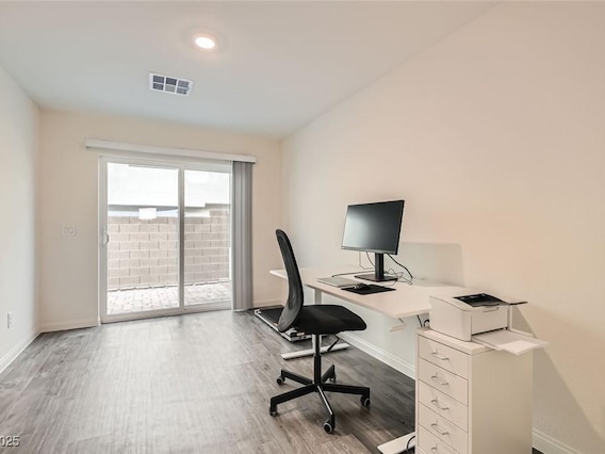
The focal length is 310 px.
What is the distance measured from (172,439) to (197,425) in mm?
152

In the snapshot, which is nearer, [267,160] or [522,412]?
[522,412]

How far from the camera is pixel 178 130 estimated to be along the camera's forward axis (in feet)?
12.9

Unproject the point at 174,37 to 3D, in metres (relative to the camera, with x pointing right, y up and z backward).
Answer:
(-0.86, 1.26, -2.09)

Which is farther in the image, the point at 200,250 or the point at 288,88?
the point at 200,250

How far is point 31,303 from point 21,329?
0.35 m

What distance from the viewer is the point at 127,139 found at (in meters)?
3.69

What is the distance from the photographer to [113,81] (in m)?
2.71

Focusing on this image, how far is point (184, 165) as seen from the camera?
13.4 feet

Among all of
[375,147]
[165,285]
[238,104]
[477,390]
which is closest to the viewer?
[477,390]

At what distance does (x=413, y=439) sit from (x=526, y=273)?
105 cm

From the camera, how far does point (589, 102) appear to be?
144cm

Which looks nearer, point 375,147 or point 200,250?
point 375,147

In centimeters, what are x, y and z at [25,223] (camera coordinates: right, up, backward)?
(-261, 3, -293)

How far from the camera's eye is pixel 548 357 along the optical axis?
1582 millimetres

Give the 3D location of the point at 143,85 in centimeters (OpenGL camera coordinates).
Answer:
(-143, 126, -280)

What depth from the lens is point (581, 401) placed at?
147 cm

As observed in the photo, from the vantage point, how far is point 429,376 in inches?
57.5

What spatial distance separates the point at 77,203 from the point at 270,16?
302 cm

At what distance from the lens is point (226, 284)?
437cm

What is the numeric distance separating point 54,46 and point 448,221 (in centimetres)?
296

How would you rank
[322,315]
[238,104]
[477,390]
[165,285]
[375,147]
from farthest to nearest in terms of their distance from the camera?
[165,285] > [238,104] > [375,147] > [322,315] > [477,390]

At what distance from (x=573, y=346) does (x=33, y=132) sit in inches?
181
